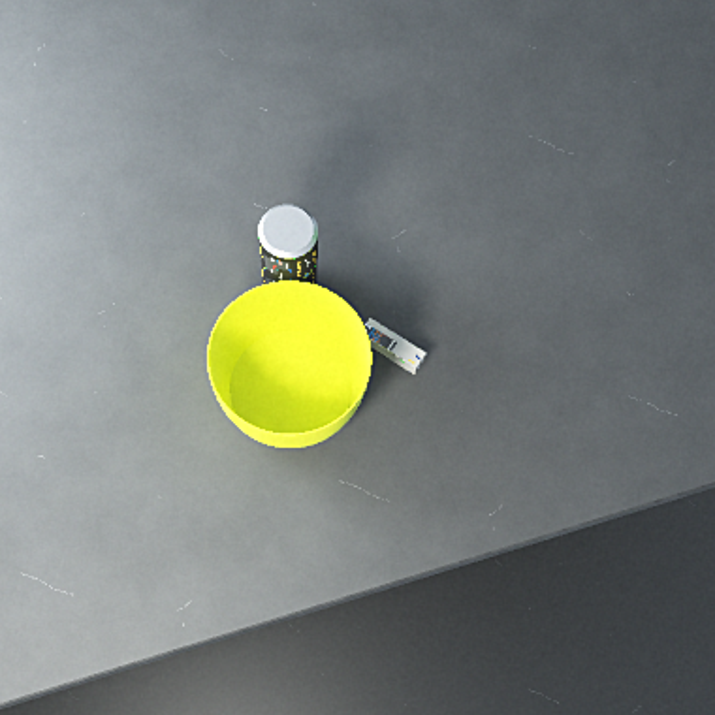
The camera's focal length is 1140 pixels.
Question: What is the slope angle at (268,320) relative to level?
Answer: 77°.

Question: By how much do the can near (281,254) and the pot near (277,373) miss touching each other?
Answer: 6 millimetres.

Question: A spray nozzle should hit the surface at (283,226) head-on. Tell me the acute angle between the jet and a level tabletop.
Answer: 90°.

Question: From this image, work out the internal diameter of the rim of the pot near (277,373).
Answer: 144 millimetres.

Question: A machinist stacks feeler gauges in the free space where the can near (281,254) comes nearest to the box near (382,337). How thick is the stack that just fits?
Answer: 60 millimetres.

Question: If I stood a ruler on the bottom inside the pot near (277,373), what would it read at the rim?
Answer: 90 millimetres.

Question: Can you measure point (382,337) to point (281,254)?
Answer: 151 millimetres.

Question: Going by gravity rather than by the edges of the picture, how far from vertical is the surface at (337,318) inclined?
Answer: 6°.

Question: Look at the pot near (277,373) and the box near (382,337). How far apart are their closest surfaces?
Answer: 18 millimetres.

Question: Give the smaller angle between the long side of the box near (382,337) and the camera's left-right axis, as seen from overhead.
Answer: 33°.

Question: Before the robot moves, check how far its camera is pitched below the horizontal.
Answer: 70°.

